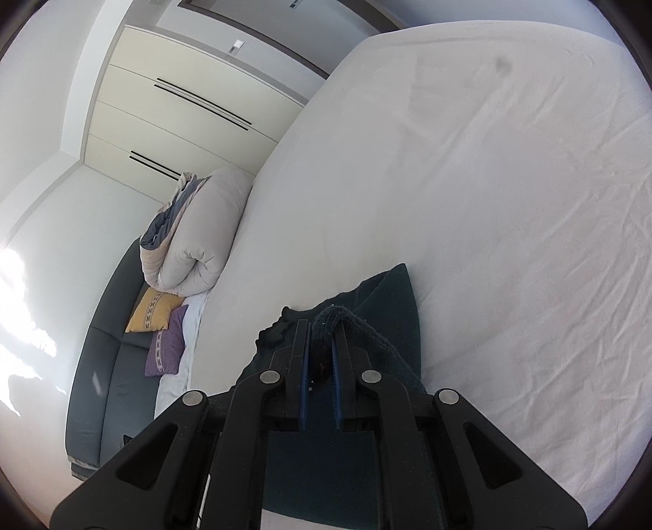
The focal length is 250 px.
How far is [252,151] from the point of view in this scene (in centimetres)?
227.4

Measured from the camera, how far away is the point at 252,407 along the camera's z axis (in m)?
0.062

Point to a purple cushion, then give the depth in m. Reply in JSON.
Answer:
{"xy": [167, 349], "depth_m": 1.192}

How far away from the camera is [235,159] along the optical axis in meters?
2.319

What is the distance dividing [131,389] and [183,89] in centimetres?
252.4

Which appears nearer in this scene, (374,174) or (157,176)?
(374,174)

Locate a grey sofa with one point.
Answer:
(110,367)

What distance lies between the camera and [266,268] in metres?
0.684

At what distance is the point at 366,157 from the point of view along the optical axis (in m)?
0.472

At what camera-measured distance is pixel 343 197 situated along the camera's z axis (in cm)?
49.0

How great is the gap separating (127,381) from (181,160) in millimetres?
2169

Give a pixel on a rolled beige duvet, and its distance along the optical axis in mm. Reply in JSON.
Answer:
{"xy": [204, 232], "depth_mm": 1144}

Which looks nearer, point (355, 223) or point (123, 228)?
point (355, 223)

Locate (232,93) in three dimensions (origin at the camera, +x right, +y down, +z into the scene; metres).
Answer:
(-0.779, -1.534, 1.792)

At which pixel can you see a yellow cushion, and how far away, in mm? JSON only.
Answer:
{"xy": [153, 312], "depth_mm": 1353}

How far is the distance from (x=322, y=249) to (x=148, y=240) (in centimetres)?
115.3

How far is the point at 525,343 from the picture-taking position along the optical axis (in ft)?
0.494

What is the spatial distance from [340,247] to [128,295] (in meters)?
1.895

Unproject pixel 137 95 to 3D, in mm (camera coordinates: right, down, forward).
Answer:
(-1781, -1665, 1560)

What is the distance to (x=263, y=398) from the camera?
0.068 m
